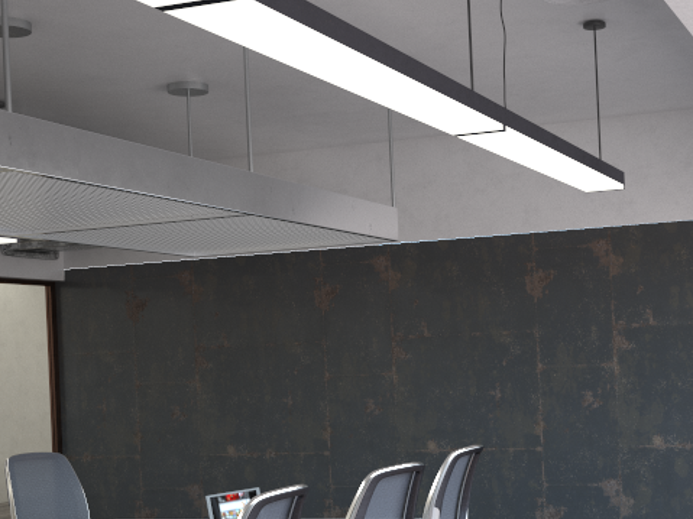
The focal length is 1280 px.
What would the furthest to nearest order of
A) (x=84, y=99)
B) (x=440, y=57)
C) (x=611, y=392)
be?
(x=611, y=392)
(x=84, y=99)
(x=440, y=57)

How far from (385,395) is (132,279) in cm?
255

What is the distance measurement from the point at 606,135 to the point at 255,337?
334 cm

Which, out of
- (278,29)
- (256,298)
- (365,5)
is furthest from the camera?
(256,298)

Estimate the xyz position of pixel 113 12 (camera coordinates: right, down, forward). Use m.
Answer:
(-1.12, -1.19, 6.51)

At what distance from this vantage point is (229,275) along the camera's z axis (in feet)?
35.6

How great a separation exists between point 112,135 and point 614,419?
425 centimetres

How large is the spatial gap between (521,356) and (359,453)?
1573 millimetres

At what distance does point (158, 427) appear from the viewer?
11.1 m

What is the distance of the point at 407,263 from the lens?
1017 centimetres

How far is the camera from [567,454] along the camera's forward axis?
31.2ft

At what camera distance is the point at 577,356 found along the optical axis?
31.2 ft

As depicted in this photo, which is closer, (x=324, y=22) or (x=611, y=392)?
(x=324, y=22)

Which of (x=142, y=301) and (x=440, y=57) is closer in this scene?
(x=440, y=57)

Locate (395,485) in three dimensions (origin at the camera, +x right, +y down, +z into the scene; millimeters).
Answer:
(206, 954, 5389)

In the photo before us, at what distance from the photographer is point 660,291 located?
30.4 feet

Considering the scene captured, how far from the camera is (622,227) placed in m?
9.42

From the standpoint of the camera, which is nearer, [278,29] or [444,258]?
[278,29]

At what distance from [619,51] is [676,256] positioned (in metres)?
2.27

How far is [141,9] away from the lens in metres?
6.47

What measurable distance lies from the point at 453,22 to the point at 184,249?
7.05 feet

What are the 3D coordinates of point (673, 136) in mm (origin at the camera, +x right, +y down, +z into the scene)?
(2395, -907, 9310)

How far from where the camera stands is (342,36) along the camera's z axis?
3649 millimetres
